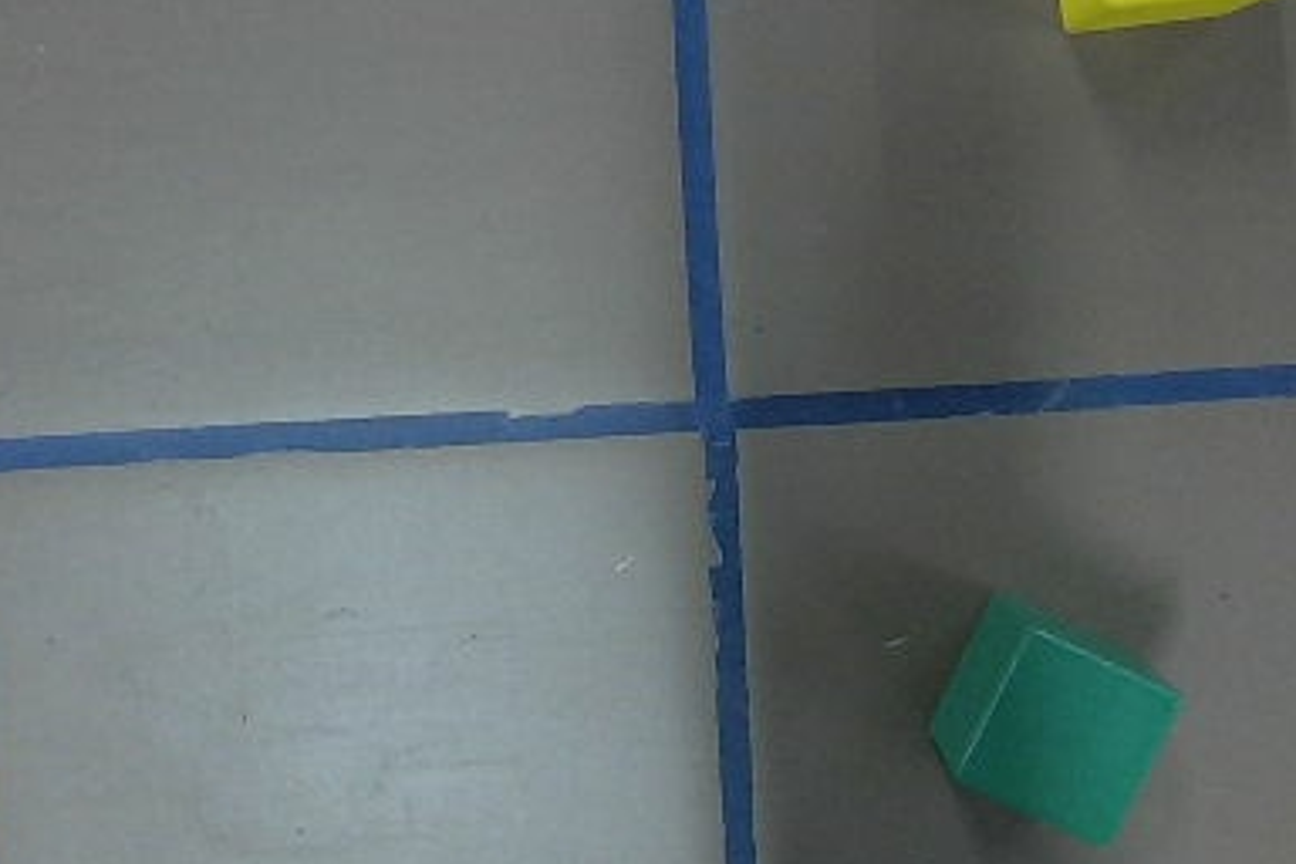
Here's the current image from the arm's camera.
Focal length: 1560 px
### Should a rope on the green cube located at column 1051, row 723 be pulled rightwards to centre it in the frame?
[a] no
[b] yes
a

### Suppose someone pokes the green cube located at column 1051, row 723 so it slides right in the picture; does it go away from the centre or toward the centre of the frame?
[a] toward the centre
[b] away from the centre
b

